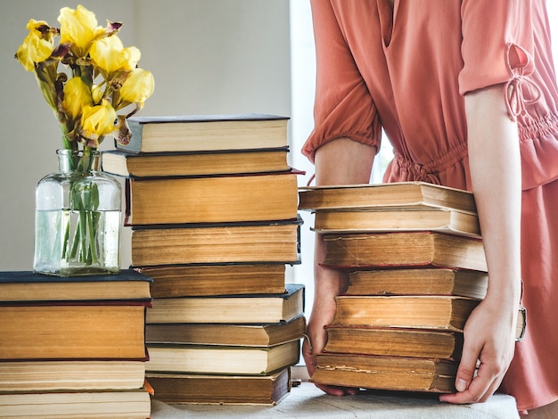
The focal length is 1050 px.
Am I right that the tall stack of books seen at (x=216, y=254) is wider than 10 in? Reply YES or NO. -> NO.
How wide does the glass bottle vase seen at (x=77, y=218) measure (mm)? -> I'd estimate 97 mm.
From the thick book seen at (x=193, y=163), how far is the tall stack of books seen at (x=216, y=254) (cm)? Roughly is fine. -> 11 cm or so.
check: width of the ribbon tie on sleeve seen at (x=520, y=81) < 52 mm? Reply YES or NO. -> YES.
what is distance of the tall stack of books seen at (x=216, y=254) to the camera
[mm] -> Looks like 1206 mm.
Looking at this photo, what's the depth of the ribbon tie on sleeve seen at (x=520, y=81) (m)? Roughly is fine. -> 1.22 m.
